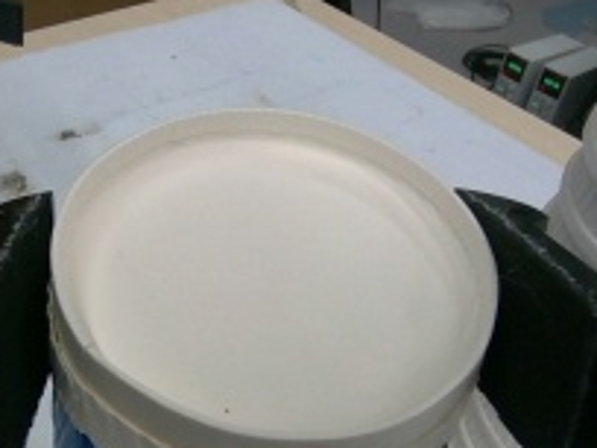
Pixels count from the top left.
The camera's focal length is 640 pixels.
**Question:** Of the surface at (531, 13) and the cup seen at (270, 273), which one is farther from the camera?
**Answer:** the surface at (531, 13)

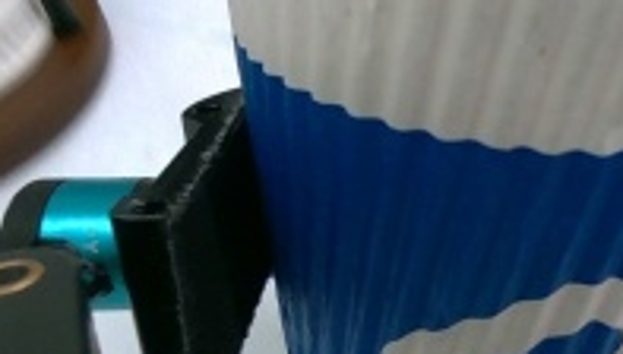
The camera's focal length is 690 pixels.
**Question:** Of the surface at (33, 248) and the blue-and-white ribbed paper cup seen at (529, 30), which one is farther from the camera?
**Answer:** the surface at (33, 248)

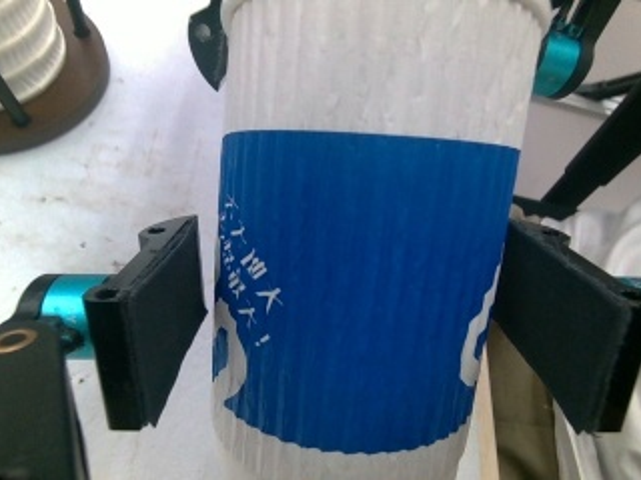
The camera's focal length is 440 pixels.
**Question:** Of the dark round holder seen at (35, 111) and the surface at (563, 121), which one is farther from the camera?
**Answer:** the surface at (563, 121)

